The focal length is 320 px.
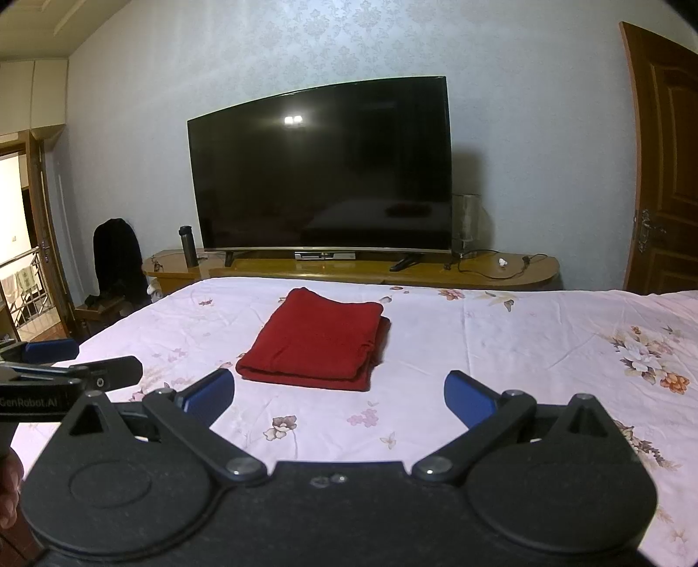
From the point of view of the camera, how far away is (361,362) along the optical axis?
0.471 m

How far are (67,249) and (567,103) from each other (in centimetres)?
379.5

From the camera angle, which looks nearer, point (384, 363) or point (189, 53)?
point (384, 363)

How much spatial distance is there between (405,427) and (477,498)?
14.31 inches

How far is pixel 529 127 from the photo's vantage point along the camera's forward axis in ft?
3.547

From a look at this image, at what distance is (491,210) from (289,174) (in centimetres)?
90.0

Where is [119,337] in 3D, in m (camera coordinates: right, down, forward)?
(-0.528, 0.103, 0.632)

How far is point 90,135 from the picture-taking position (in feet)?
5.609

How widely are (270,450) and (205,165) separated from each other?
1376 mm

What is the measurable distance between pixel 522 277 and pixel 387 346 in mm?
782

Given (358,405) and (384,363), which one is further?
(384,363)

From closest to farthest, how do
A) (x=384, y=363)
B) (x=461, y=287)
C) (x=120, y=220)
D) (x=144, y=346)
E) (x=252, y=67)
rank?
(x=384, y=363) → (x=144, y=346) → (x=461, y=287) → (x=252, y=67) → (x=120, y=220)

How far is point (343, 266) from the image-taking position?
128.5cm

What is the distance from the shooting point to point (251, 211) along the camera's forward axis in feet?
4.462

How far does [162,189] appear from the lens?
1.722 meters

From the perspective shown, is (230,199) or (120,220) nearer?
(230,199)

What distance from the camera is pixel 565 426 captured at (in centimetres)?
6.4

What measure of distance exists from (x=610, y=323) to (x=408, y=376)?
0.520 meters

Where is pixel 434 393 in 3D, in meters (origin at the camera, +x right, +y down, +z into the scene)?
(0.136, 0.143, 0.433)

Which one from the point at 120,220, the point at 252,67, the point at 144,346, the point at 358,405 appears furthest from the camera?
the point at 120,220

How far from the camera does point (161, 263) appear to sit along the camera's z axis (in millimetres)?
1620

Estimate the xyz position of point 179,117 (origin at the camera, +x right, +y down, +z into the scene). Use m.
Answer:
(-0.946, -1.043, 1.502)

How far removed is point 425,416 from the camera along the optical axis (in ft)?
1.288
